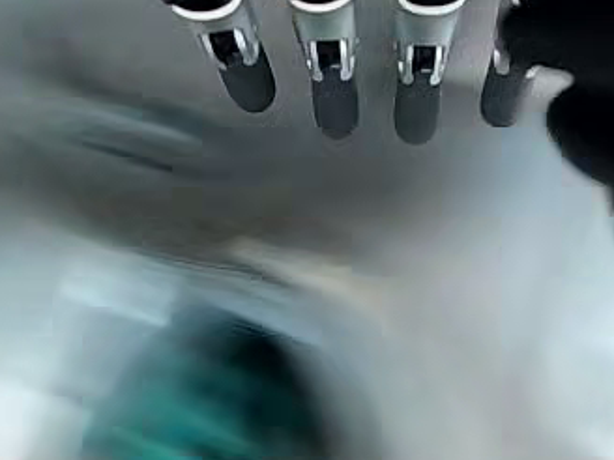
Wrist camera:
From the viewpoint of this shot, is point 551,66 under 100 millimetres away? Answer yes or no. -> yes
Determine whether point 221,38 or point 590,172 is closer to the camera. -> point 590,172
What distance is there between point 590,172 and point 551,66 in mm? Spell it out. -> thirteen millimetres
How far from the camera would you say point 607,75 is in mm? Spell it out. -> fifty-seven millimetres
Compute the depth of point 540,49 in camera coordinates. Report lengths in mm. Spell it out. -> sixty-five millimetres
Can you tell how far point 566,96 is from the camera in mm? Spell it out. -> sixty-eight millimetres
